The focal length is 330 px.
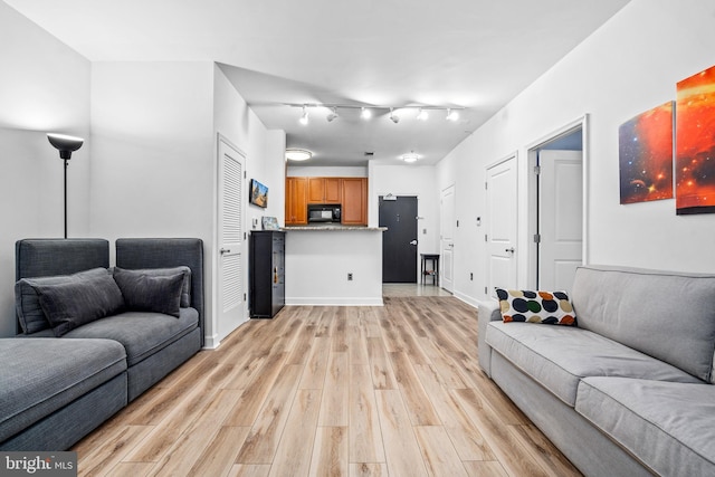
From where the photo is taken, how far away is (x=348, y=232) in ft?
16.4

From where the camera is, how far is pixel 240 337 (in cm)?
334

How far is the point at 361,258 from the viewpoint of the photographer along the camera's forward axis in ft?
16.4

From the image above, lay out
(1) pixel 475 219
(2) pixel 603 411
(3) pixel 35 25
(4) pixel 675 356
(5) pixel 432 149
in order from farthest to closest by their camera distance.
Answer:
(5) pixel 432 149 > (1) pixel 475 219 > (3) pixel 35 25 > (4) pixel 675 356 > (2) pixel 603 411

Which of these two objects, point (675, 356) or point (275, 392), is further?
point (275, 392)

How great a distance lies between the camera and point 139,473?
138 cm

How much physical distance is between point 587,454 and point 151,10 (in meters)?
3.66

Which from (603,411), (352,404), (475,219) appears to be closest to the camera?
(603,411)

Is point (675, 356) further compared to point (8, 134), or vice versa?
point (8, 134)

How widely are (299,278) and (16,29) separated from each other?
377cm

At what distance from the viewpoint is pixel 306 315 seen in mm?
4344

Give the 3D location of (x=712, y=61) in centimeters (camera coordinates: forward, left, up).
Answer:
(170, -185, 92)

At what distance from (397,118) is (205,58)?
2.22m

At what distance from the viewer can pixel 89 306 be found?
214 centimetres

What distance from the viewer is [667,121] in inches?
75.7

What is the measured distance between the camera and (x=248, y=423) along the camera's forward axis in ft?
5.81

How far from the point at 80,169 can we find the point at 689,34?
14.7ft

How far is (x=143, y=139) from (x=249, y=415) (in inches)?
102

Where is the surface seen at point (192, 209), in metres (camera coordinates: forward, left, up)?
(2.98, 1.51, 0.27)

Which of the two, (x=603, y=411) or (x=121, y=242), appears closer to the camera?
(x=603, y=411)

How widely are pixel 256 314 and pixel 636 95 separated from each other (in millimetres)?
4204

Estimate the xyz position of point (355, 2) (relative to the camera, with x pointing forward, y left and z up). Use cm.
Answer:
(229, 1, 166)

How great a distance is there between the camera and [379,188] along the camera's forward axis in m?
7.36
